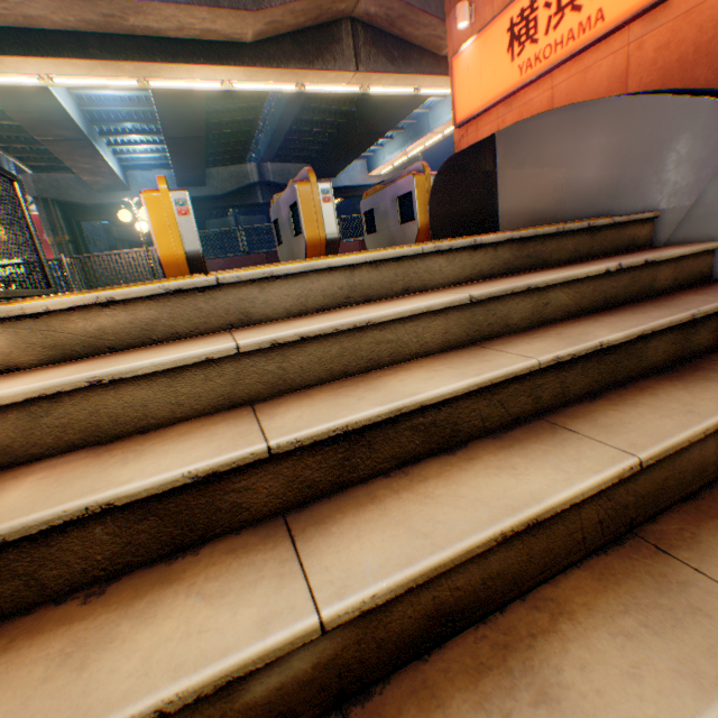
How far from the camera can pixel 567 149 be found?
3.02m

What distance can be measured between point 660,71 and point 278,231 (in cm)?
668

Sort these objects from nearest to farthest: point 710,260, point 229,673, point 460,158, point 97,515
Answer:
1. point 229,673
2. point 97,515
3. point 710,260
4. point 460,158

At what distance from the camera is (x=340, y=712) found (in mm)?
813

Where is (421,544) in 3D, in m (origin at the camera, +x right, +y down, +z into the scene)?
(0.15, 0.46, 0.88)

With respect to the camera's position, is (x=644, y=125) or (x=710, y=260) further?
(x=644, y=125)

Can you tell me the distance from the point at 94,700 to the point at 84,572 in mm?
338

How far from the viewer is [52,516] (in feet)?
2.73

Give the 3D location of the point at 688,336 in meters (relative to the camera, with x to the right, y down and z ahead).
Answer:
(1.59, -0.11, 1.74)

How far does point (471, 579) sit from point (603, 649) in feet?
1.07

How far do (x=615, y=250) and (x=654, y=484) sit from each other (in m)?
1.91

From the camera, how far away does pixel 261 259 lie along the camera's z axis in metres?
16.0

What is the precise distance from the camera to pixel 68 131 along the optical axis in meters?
16.6

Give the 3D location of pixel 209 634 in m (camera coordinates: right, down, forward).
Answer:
(-0.31, 0.57, 0.74)

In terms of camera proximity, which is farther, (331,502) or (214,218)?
(214,218)

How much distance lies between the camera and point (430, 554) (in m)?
0.85

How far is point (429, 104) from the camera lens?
23906mm

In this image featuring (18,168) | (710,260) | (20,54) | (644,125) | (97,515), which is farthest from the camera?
(18,168)

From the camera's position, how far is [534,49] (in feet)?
24.1

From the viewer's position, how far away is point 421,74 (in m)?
13.2

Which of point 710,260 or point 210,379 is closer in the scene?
point 210,379

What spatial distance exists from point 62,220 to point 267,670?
35.2m

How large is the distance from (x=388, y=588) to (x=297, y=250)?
4.92 meters
